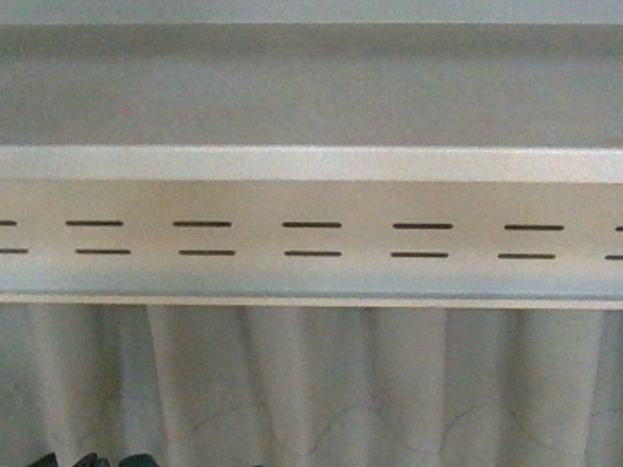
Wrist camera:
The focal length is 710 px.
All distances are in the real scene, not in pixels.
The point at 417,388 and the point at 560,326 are 6.4 inches apart.
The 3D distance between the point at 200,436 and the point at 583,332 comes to 16.6 inches.
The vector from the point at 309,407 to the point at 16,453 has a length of 15.6 inches.
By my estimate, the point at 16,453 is 33.6 inches from the camera.
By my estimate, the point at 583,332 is 27.1 inches from the camera.
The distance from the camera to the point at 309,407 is 29.1 inches.
